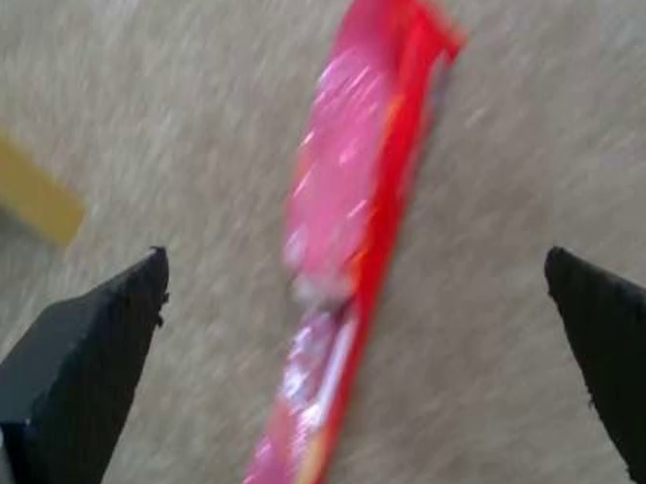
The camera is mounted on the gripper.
**Question:** Could you tell me how far apart the point at x=396, y=42 and the wrapper located at x=341, y=289 really are in metres?
**Answer:** around 0.085 m

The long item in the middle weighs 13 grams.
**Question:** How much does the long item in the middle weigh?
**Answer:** It weighs 13 grams.

**Question:** From the camera's point of view, which is nearer: the point at x=396, y=278 or the point at x=487, y=407?
**Answer:** the point at x=487, y=407

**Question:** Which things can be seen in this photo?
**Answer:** A shiny pink and red wrapper, part of a yellow object, two dark gripper fingers and a beige carpet-like surface are in view.

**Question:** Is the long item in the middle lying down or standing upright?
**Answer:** It is lying down.

**Question:** checking depth order, the point at x=85, y=353 or the point at x=515, y=334 nearer the camera?
**Answer:** the point at x=85, y=353

**Question:** Depth estimate for the point at x=325, y=97, please. (Unit: metres)
**Answer:** around 0.209 m

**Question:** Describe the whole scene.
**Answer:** A long, shiny pink and red wrapper lies on a beige, carpet-like surface between two dark gripper fingers. Part of a yellow object shows at the left edge. The picture is rather blurry.

